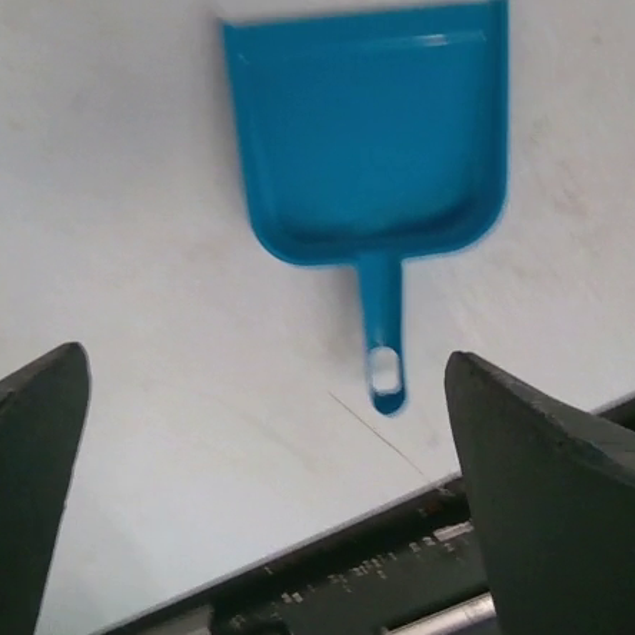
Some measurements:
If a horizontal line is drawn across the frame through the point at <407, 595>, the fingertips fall above it.
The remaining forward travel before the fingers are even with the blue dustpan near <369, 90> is 17.2 cm.
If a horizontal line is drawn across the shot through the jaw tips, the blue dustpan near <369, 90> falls above it.
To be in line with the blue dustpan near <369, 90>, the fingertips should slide 4.7 cm to the right.
